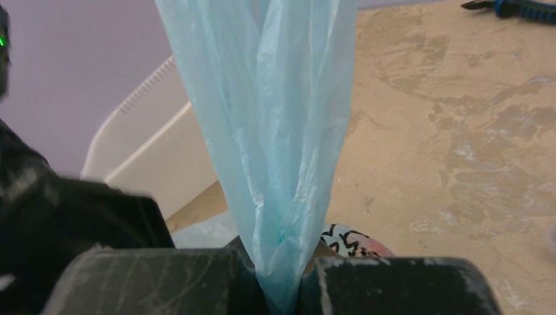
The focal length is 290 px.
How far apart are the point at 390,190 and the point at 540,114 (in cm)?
15.3

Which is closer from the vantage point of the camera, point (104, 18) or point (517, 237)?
point (517, 237)

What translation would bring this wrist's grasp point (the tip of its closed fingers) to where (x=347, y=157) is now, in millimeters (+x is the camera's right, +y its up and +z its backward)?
(85, 31, -221)

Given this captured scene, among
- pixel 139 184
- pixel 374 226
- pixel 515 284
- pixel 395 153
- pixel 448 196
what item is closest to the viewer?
pixel 515 284

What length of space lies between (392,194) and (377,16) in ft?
1.18

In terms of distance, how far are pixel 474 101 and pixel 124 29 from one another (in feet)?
2.10

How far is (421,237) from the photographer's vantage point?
26.6 cm

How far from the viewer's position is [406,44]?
0.42m

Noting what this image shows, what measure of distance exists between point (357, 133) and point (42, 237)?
1.106 ft

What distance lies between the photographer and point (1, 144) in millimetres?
169

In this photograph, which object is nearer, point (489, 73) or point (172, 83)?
point (489, 73)

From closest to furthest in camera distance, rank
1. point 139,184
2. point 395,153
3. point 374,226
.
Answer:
point 374,226 < point 395,153 < point 139,184

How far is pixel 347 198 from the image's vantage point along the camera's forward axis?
0.34 metres

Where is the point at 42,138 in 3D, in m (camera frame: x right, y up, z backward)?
(-0.482, 0.046, -0.562)

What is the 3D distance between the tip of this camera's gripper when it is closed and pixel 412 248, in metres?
0.18

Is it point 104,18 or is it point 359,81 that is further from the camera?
point 104,18

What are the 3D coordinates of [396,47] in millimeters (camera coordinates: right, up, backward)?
(172, 173, -430)

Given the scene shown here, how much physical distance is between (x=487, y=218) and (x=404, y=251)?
76 millimetres

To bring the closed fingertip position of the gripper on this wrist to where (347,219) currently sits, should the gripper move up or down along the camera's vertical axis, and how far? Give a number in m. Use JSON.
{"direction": "down", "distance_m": 0.039}

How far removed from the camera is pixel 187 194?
49.8cm

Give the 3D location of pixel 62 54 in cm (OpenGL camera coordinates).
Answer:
(-42.5, 20.6, -54.1)

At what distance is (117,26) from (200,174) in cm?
37.5

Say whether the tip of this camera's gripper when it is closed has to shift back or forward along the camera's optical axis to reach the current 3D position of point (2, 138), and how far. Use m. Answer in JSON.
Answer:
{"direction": "forward", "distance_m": 0.027}

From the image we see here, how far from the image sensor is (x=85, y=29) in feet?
1.80

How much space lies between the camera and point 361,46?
1.587ft

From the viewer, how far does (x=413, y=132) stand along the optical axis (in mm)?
333

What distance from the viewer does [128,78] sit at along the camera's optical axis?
61.7 cm
